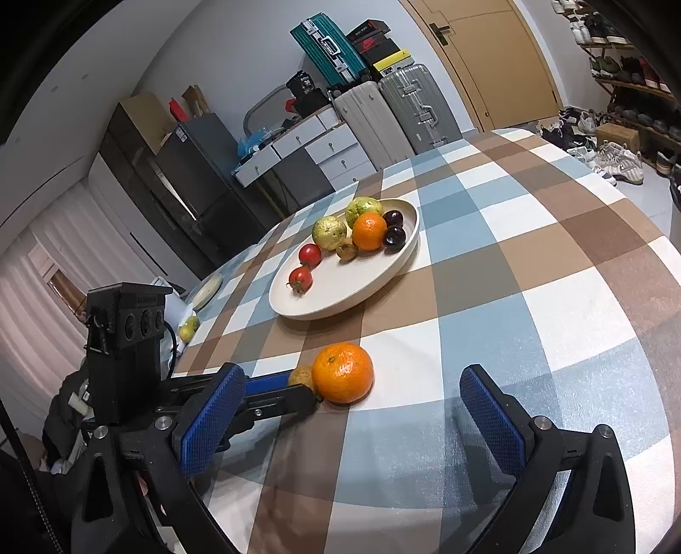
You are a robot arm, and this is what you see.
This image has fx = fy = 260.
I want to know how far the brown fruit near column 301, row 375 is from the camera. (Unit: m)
It's 0.183 meters away.

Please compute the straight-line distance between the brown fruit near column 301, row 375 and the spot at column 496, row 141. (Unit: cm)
roughly 48.3 centimeters

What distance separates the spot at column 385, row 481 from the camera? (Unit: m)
Roughly 0.119 meters.

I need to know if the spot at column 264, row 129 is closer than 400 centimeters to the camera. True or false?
true

